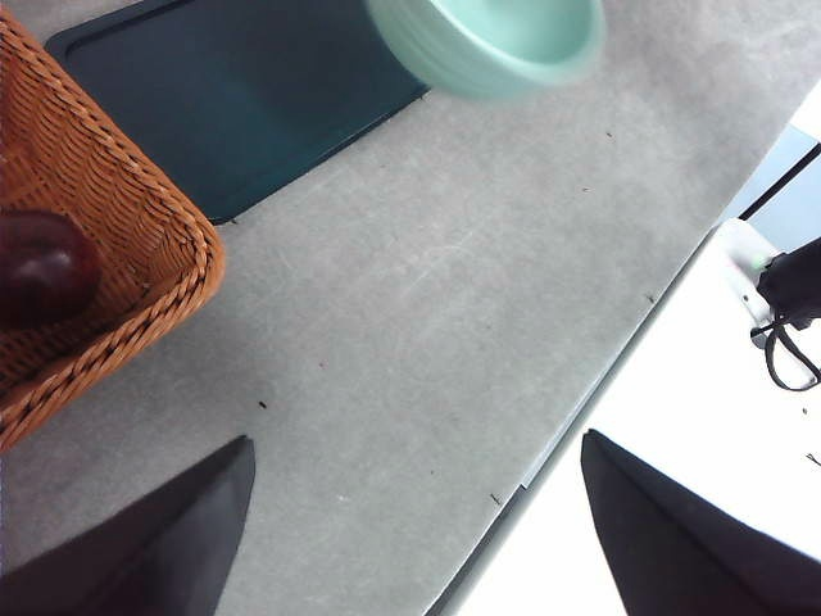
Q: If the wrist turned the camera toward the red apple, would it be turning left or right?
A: Left
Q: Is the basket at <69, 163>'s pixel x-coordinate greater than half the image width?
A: No
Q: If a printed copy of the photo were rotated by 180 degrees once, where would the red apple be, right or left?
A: Right
